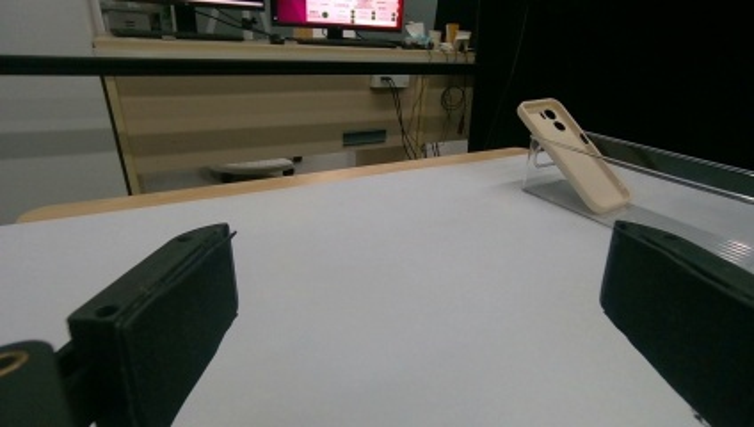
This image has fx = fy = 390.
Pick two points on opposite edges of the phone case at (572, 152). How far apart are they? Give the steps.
True span: about 17.6 cm
Endpoints: (531, 100), (616, 208)
Span in the image = sqrt((616 - 531)^2 + (208 - 100)^2) = 137 px
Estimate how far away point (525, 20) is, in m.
1.29
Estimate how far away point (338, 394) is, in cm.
20.8
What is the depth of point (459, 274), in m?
0.32
